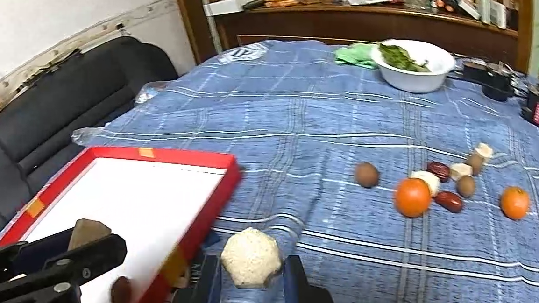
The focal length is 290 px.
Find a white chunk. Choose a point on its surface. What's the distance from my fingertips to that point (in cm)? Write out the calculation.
Where the fingertips would meet: pixel (252, 272), depth ≈ 12.9 cm
White chunk: pixel (251, 259), depth ≈ 11.5 cm
Forward = object depth - fingertip depth = 11.5 - 12.9 = -1.4 cm
Right of the fingertips ≈ 0.0 cm
Down from the fingertips ≈ -1.0 cm
Total distance = √(forward² + right² + down²) = √((-1.4)² + 0.0² + (-1.0)²) = 1.7 cm
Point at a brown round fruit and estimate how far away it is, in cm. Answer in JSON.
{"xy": [365, 172], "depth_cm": 24.4}
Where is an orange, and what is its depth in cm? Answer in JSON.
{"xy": [412, 198], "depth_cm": 20.3}
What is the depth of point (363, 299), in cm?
17.7
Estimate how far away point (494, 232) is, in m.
0.18
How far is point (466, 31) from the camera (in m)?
0.50
